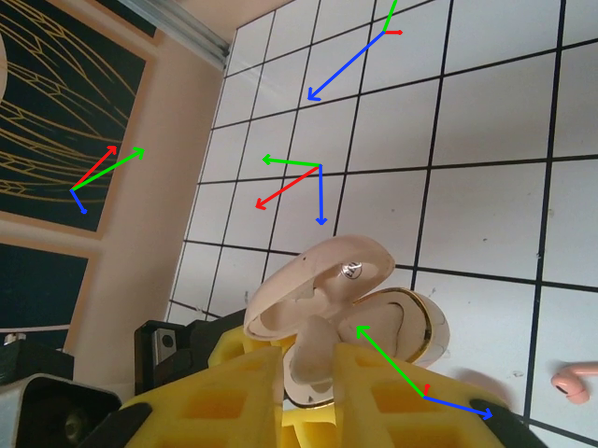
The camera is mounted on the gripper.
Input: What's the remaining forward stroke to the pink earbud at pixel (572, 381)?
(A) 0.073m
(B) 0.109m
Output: (B) 0.109m
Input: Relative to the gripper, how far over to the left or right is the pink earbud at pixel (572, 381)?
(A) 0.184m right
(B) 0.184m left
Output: (A) 0.184m right
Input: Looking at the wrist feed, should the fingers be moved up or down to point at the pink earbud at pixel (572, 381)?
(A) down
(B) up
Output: (A) down
